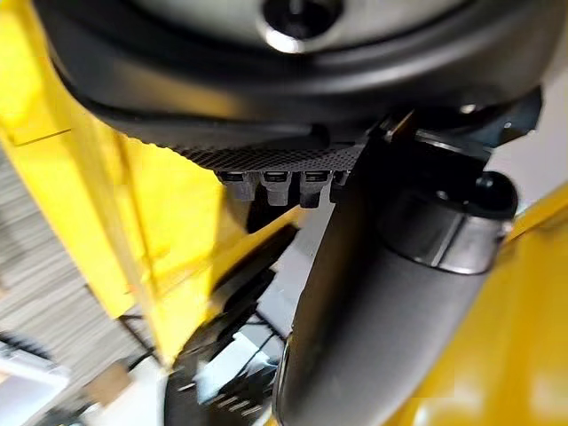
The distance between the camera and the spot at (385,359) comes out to 6.7 cm.
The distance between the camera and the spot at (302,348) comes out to 8.3 cm.
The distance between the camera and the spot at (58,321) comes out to 120.2 cm.
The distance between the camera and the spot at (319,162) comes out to 8.2 cm.
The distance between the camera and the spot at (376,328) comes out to 6.4 cm.
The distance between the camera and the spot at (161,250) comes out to 33.5 cm.
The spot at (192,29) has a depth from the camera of 4.3 cm.
